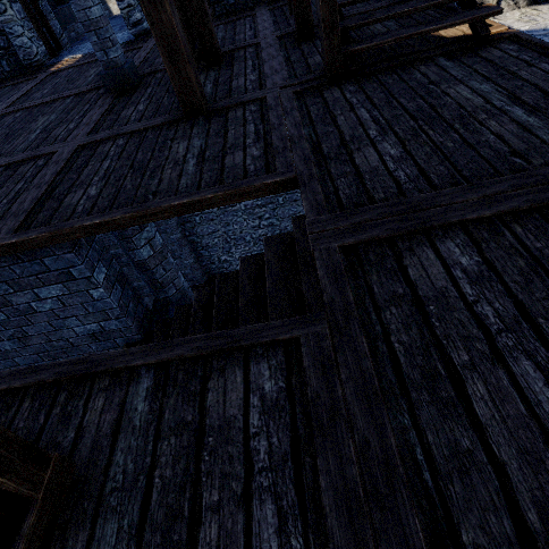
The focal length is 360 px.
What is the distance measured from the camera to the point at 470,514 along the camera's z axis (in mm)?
1381

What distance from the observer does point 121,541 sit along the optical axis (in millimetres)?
1559

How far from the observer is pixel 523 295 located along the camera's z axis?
6.28 ft

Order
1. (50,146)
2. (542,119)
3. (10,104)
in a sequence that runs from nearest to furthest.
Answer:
(542,119), (50,146), (10,104)

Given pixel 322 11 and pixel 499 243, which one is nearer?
pixel 499 243

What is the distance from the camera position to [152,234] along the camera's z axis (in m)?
4.48

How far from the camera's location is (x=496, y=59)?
3887 mm

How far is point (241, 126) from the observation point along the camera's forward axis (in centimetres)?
417

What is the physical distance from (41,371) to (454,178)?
3.07m

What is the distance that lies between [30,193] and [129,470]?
3.70m

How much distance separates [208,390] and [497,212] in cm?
206

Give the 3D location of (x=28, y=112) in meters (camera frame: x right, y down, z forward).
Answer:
(-4.89, -3.24, 6.92)

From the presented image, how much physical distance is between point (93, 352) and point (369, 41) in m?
5.35

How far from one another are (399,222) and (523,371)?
1.12 metres

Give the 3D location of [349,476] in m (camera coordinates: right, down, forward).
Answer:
(0.30, 0.80, 1.51)

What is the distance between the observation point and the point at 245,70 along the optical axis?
18.6 ft

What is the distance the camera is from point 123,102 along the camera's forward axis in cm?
593

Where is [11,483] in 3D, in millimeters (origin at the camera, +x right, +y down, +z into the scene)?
(-954, 753, 1352)

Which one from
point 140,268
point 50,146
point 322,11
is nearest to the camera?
point 322,11

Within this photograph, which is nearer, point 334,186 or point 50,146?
point 334,186

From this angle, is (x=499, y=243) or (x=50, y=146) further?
(x=50, y=146)

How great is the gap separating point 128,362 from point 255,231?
1357 cm

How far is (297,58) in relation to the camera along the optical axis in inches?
216
